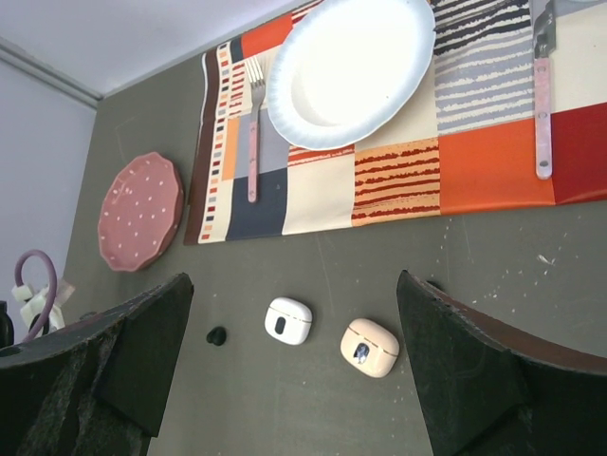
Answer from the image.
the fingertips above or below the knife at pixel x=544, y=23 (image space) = Below.
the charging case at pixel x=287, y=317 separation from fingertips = 25.7 cm.
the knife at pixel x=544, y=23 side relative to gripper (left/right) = Right.
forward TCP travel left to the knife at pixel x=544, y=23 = 29.2 cm.
